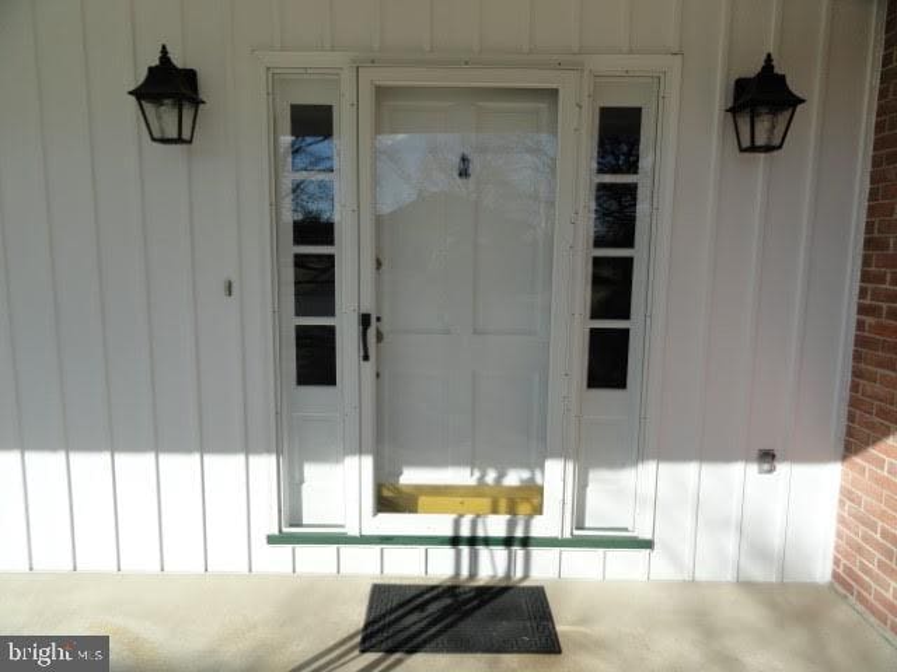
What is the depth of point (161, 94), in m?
2.389
